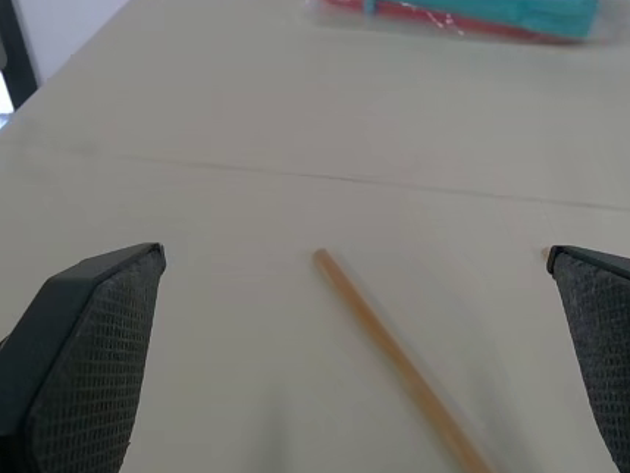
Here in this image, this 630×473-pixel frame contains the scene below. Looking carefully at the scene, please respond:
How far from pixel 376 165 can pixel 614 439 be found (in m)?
0.253

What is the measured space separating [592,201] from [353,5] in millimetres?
294

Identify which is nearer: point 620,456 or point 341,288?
point 620,456

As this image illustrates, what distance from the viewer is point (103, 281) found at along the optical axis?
77 millimetres

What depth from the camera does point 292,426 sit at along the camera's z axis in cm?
19.7

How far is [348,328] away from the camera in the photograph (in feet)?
0.760

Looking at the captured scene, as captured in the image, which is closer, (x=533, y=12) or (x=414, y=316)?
(x=414, y=316)

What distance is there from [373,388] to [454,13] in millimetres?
370

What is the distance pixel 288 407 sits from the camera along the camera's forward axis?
7.97 inches

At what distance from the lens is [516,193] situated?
311 mm

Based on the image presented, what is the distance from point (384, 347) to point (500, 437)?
5.2 centimetres

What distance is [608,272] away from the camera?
8.5cm

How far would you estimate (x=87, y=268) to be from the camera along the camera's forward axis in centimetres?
8.4

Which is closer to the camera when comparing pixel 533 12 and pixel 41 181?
pixel 41 181

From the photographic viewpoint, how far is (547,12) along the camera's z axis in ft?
1.474

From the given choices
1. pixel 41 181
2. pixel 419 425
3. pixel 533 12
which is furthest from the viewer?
pixel 533 12

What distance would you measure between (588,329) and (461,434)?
11.8cm

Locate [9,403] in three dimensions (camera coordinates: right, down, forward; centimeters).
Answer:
(-3.1, 1.7, 5.8)

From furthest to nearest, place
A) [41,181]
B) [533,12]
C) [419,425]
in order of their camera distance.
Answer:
[533,12], [41,181], [419,425]

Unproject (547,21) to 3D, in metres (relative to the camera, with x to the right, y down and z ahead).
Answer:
(0.183, -0.171, 0.455)

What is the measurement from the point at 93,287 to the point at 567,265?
0.074m

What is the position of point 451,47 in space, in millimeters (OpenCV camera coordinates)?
(110, -153, 466)

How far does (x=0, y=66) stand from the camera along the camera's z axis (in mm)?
961
